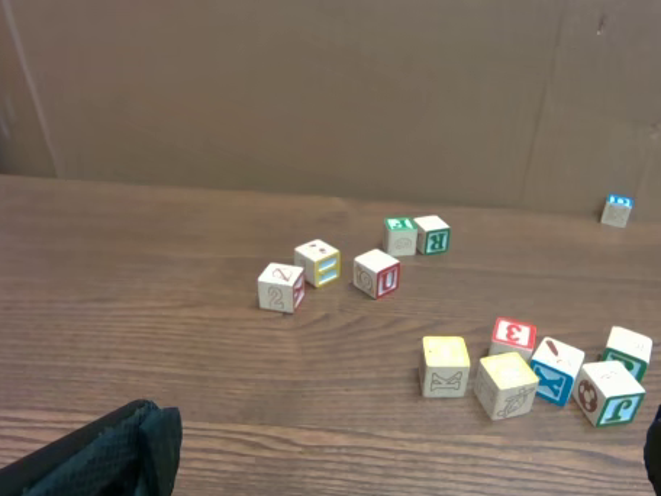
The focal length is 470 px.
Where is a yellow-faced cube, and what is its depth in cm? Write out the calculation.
Pixel: (444, 363)
Endpoints: (445, 337), (445, 396)
Apparent size = 396 - 337 = 59 px
True size ≈ 4.1 cm
Distance = focal length * true size / apparent size = 470 * 4.1 / 59 = 32.7 cm
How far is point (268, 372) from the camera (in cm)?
33.9
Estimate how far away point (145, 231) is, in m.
0.510
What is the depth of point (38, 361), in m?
0.331
